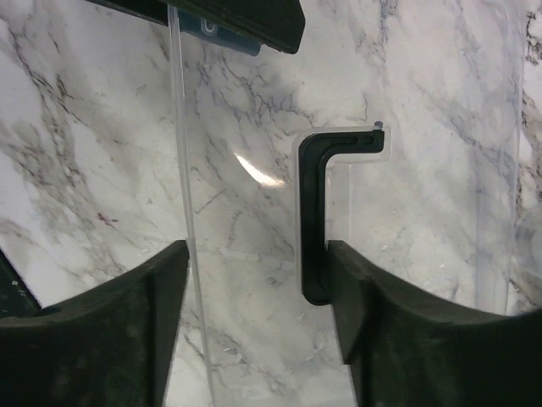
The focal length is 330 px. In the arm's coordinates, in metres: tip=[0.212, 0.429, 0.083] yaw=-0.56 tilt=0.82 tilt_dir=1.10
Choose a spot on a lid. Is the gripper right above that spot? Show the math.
Lid: pixel (245, 170)
Spot straight below the gripper: (269, 227)
Gap right in the picture ≈ -0.014 m
Gap up in the picture ≈ 0.036 m
Picture right, in the arm's axes = (cos(yaw), sin(yaw)) = (cos(-0.56), sin(-0.56)) = (0.847, -0.531)
Picture up, in the arm's axes = (-sin(yaw), cos(yaw)) = (0.531, 0.847)
Move = gap right × picture right + gap up × picture up = -0.014 × (0.847, -0.531) + 0.036 × (0.531, 0.847) = (0.007, 0.038) m
Goal = tip + move = (0.212, 0.429) + (0.007, 0.038) = (0.219, 0.467) m
Distance to move = √(0.007² + 0.038²) = 0.039 m
Lined up (within 0.02 m)? 0.039 ≥ 0.02, so no
